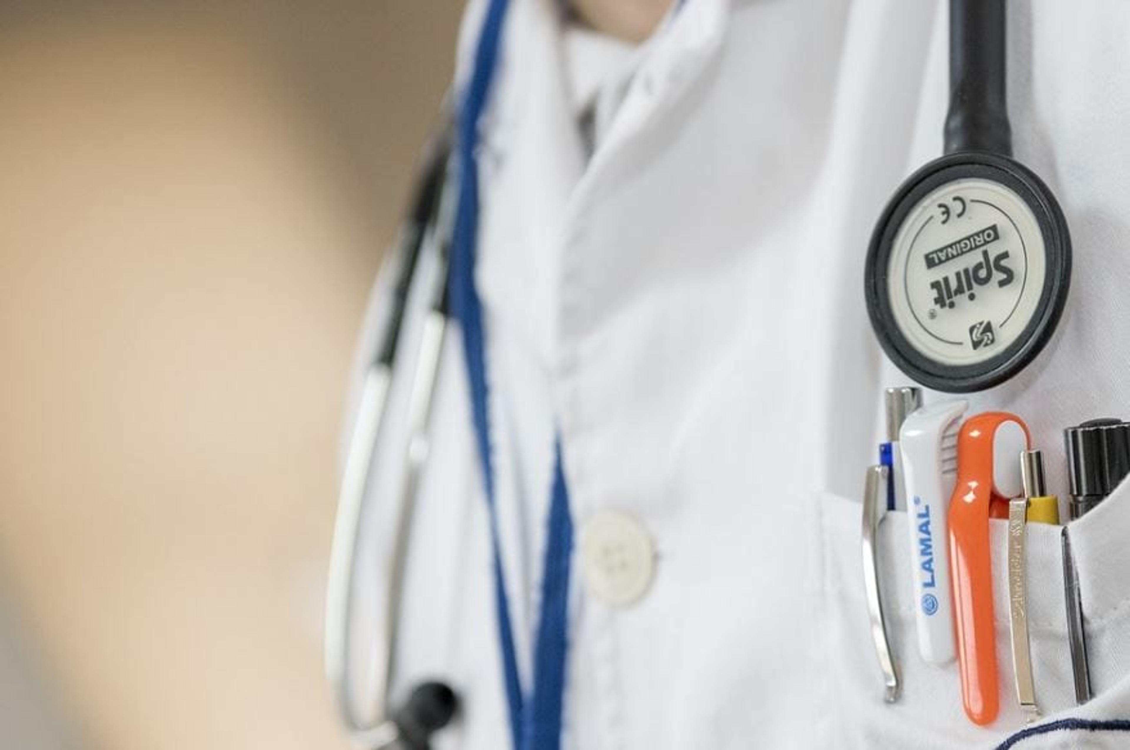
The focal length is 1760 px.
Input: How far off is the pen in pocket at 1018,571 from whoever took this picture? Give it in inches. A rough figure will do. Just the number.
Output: 12
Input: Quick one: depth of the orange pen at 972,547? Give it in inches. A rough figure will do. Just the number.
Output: 12
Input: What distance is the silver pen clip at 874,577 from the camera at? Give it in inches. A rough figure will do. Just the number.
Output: 13
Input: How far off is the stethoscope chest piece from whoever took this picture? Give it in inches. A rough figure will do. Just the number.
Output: 13
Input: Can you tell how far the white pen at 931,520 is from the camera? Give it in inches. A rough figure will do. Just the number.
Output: 13
